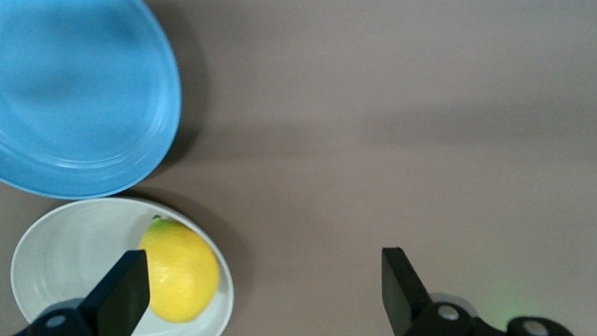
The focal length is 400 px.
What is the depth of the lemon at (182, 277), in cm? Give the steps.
Actual size ≈ 8.4 cm
Edges: (173, 220), (190, 320)
Size in the image = √((190 − 173)² + (320 − 220)²) = 101 px
Distance from the camera = focal length × actual size ÷ size in the image = 400 × 8.4 ÷ 101 = 33.3 cm
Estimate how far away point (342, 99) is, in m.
0.304
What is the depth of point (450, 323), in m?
0.099
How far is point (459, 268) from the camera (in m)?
0.366
